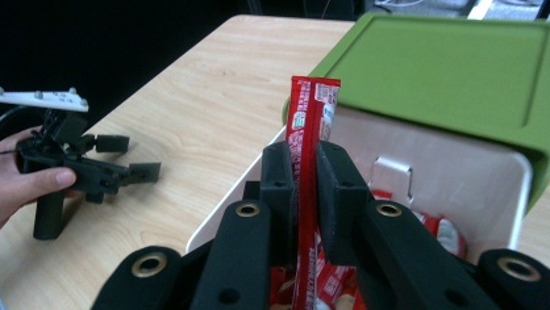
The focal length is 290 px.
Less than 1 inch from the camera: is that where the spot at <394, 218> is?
no
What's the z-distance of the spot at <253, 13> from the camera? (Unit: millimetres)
1498 millimetres
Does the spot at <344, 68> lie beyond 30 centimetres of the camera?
no
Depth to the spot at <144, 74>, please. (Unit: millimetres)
1203 millimetres
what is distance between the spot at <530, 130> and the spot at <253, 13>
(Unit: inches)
61.6 inches
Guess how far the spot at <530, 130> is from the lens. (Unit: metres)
0.136 metres
